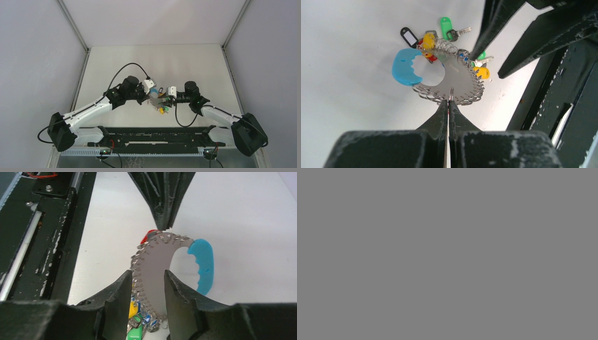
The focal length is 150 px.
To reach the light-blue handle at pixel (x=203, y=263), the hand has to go right.
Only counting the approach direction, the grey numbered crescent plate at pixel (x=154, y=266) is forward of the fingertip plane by 0.03 m.
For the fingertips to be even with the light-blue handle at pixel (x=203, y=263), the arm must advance 0.04 m.
